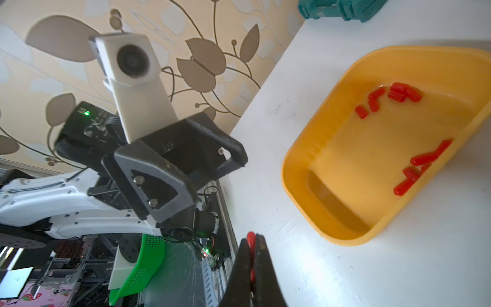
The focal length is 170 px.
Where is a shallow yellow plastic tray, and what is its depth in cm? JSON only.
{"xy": [346, 159], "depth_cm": 28.5}
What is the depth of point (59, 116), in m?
0.50
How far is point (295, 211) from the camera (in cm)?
32.6
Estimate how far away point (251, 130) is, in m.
0.53
